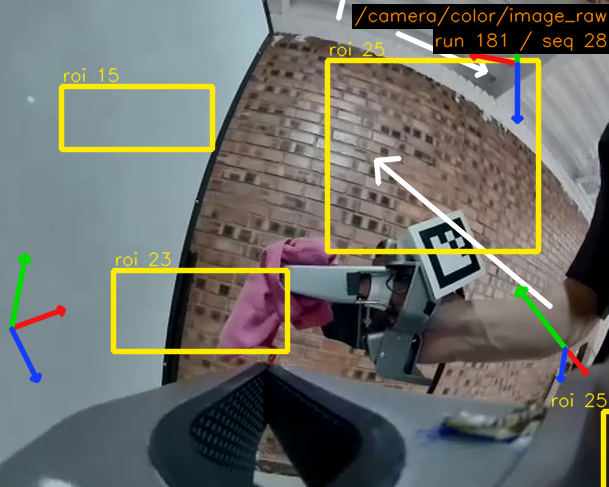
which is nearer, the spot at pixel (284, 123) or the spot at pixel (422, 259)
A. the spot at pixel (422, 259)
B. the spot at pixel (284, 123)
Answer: A
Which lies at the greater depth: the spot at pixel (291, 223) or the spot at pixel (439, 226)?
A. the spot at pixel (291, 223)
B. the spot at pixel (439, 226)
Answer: A
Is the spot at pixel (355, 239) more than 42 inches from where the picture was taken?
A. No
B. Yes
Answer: A
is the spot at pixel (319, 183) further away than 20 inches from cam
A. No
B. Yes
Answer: B
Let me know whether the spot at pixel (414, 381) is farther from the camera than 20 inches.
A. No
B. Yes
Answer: A
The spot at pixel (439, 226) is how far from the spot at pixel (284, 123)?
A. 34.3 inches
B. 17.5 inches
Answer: A
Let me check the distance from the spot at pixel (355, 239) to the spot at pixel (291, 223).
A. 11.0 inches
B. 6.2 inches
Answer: A
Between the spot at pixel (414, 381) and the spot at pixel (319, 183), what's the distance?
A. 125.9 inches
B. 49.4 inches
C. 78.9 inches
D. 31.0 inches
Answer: D
